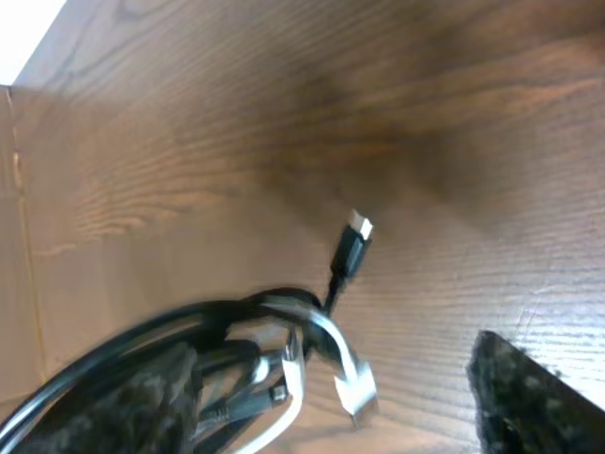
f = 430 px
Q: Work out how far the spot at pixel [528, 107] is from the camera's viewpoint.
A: 20.5 cm.
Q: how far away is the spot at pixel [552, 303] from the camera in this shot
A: 20.4 cm.
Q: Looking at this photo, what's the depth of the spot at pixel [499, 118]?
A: 21.5 cm.
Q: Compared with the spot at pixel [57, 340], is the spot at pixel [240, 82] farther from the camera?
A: No.
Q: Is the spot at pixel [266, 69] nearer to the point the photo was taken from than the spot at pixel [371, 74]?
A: No.
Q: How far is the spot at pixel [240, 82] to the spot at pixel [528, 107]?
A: 23.5 cm.
